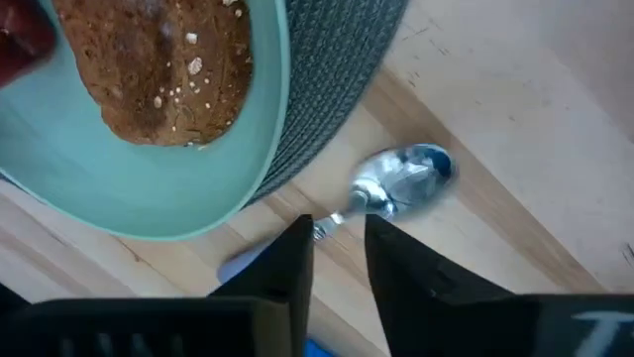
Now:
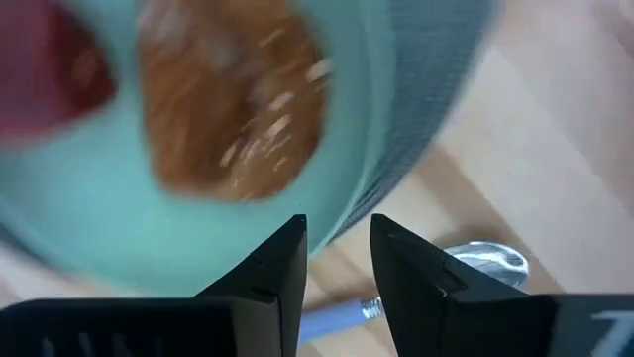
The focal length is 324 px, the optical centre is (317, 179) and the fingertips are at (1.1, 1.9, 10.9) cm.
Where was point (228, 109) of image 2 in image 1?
[148, 50]
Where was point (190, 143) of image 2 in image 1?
[125, 90]
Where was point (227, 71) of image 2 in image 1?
[138, 4]
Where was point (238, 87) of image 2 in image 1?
[151, 22]
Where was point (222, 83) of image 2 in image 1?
[137, 17]
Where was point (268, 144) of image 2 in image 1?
[193, 84]
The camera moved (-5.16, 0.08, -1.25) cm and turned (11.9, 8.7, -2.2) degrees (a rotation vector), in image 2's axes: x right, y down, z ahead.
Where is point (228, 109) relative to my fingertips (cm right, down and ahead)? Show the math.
In image 1: (148, 50)
Lens distortion: small
Corrected for the turn = (148, 50) rotated by (-11.9, -8.7, 2.2) degrees = (97, 108)
Disparity in x = 97 - 228 = -131 px
Pixels from centre = 97 - 317 = -220 px
Depth = (focal length * move right - pixels from centre * move ahead) / disparity = (324 * (-5.16) - (-220) * (-1.25)) / (-131) = (-1671.84 - 275) / (-131) = -1946.84 / (-131) = 14.9 cm
Right of the camera = (x - centre x) * depth / focal length = (228 - 317) * 14.9 / 324 = -4.1 cm
Down from the camera = (y - centre y) * depth / focal length = (109 - 179) * 14.9 / 324 = -3.2 cm
From the fingertips = (right, down, depth) - fingertips = (-4.1, -3.2, 14.9) - (1.1, 1.9, 10.9) = (-5.2, -5.1, 4.0) cm
Would closing now pinch that exact spot? no
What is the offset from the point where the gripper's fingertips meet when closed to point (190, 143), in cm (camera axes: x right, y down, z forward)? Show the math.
In image 1: (125, 90)
Lens distortion: small
Corrected for the turn = (125, 90) rotated by (-11.9, -8.7, 2.2) degrees = (64, 145)
Disparity in x = 64 - 190 = -126 px
Pixels from centre = 64 - 317 = -253 px
Depth = (focal length * move right - pixels from centre * move ahead) / disparity = (324 * (-5.16) - (-253) * (-1.25)) / (-126) = (-1671.84 - 316.25) / (-126) = -1988.09 / (-126) = 15.8 cm
Right of the camera = (x - centre x) * depth / focal length = (190 - 317) * 15.8 / 324 = -6.2 cm
Down from the camera = (y - centre y) * depth / focal length = (143 - 179) * 15.8 / 324 = -1.8 cm
From the fingertips = (right, down, depth) - fingertips = (-6.2, -1.8, 15.8) - (1.1, 1.9, 10.9) = (-7.3, -3.7, 4.9) cm
Would closing now pinch that exact spot? no
